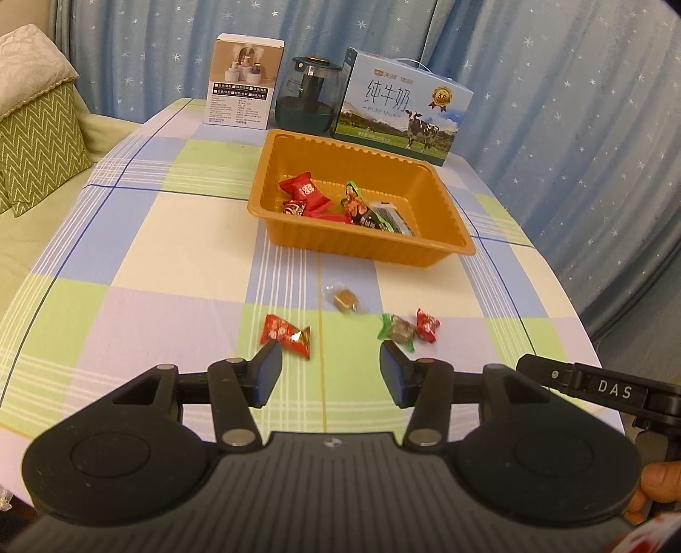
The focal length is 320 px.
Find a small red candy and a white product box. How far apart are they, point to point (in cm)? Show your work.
Small red candy: at (427, 326), depth ≈ 32.5 cm
White product box: at (243, 81), depth ≈ 52.9 cm
Offset across the image ≈ 51.0 cm
Depth offset = 52.9 - 32.5 = 20.4 cm
Total distance = √(offset across the image² + depth offset²) = √(51.0² + 20.4²) = 54.9 cm
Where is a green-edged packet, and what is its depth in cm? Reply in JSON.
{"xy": [356, 203], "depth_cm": 41.6}
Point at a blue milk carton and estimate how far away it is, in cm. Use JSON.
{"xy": [402, 115], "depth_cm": 61.7}
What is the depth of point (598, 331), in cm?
104.5
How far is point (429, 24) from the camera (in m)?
0.597
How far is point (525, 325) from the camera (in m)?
0.392
